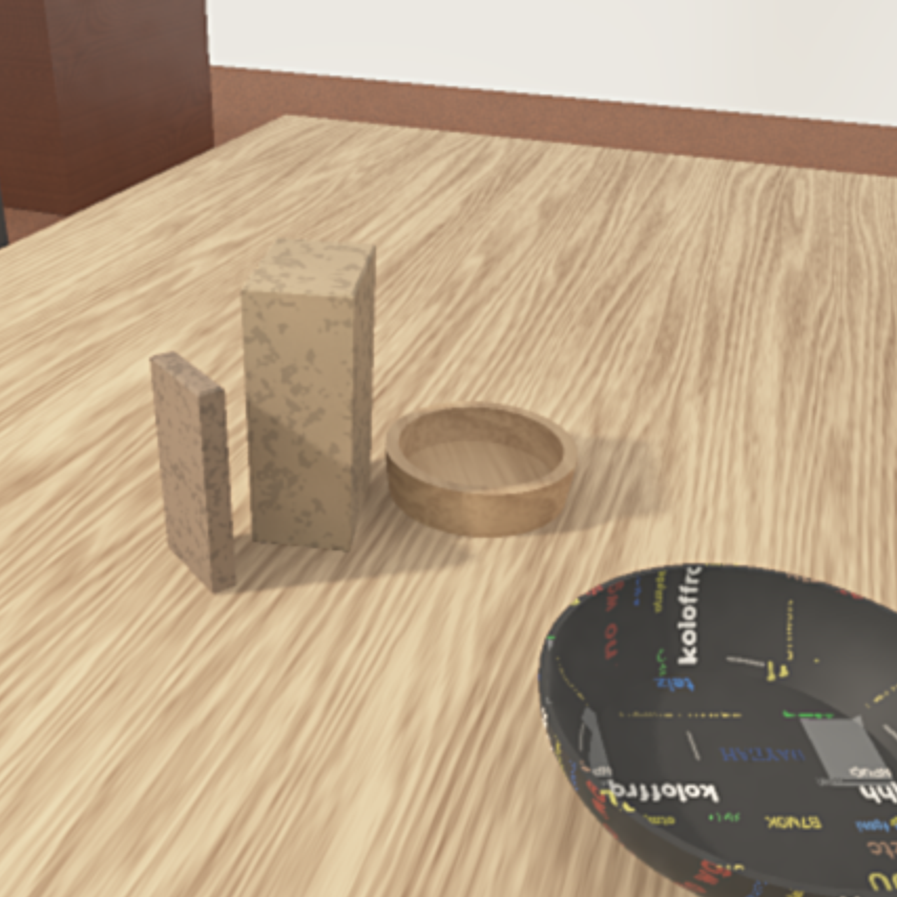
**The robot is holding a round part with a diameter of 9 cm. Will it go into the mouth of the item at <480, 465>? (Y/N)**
N

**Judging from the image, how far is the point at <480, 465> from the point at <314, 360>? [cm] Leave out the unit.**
9

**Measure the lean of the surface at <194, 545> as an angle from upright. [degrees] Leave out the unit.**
0

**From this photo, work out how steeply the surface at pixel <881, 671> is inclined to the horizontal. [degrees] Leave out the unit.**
60

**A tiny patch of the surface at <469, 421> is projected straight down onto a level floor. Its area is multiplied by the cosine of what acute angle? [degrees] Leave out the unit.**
85

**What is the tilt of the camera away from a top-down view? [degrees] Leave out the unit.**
61

